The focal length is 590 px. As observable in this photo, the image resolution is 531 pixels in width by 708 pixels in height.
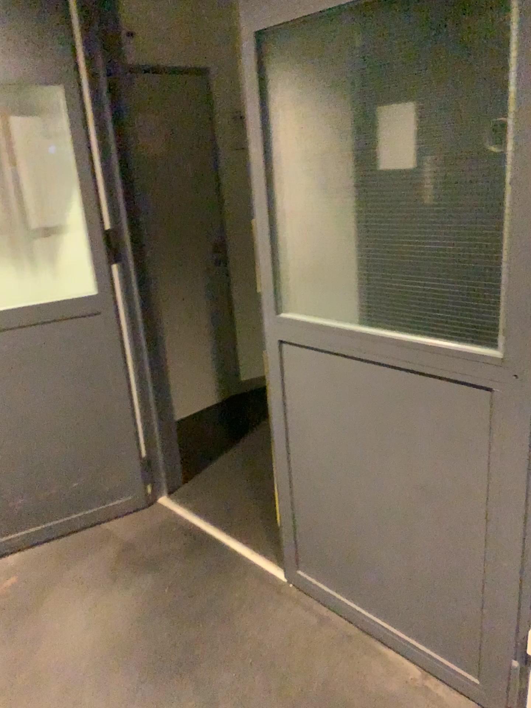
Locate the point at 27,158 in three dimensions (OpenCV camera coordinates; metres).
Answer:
(-0.89, -0.71, 2.21)

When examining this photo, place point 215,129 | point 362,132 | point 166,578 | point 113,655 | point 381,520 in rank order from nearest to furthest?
point 362,132 → point 381,520 → point 113,655 → point 166,578 → point 215,129

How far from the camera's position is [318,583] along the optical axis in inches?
80.7

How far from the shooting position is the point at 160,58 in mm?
3246

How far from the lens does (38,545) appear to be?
254 cm

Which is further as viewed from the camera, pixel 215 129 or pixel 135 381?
pixel 215 129

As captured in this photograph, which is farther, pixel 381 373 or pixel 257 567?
pixel 257 567

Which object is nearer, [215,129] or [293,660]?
[293,660]

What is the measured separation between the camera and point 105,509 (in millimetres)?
2684

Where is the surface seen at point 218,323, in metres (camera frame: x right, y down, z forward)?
(-0.30, -0.15, 3.92)

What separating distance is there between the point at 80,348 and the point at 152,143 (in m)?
1.41

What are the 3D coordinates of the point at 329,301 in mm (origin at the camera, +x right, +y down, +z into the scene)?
(186, -128, 1694)

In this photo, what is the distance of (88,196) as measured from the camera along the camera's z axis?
2.39 m

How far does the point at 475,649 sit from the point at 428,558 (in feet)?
0.87

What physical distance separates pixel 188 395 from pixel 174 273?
2.57 feet

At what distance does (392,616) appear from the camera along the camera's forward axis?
1827 mm

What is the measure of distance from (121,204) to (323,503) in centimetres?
148

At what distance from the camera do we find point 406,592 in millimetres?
1757

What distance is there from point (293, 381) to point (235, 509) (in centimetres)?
108

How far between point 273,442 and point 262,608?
0.61 m

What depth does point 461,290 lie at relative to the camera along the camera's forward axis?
4.52ft

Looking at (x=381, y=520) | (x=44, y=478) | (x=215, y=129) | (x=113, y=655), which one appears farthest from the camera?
(x=215, y=129)

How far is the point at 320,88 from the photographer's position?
151cm
